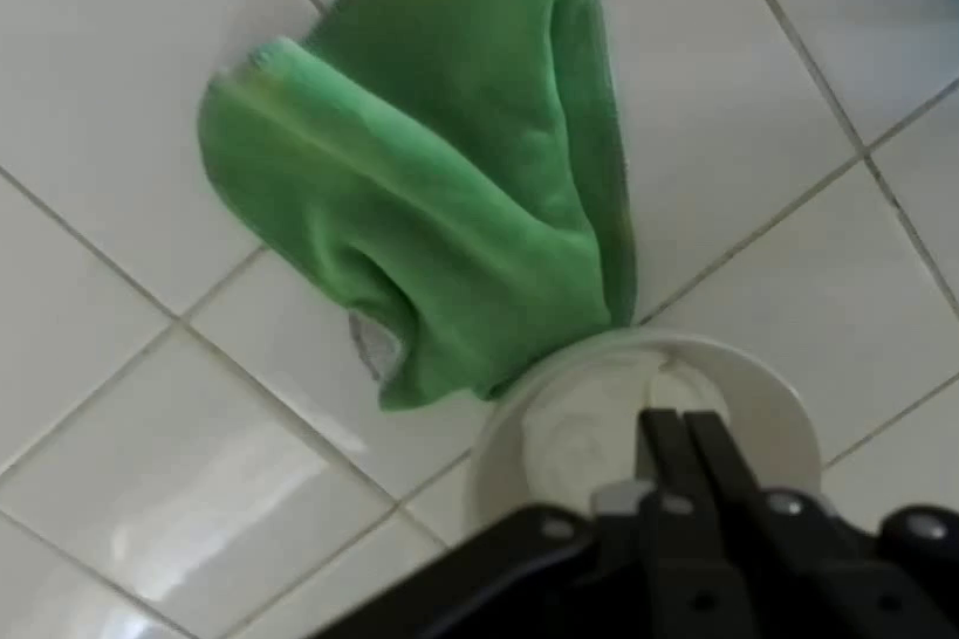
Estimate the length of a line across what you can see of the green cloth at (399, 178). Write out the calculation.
Physical span ≈ 13.0 cm
Opposite edges: (227, 204), (619, 146)
Span in the image = √((619 - 227)² + (204 - 146)²) = 396 px
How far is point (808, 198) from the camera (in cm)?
31.2
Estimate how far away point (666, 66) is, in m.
0.284
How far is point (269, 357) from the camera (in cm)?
31.7
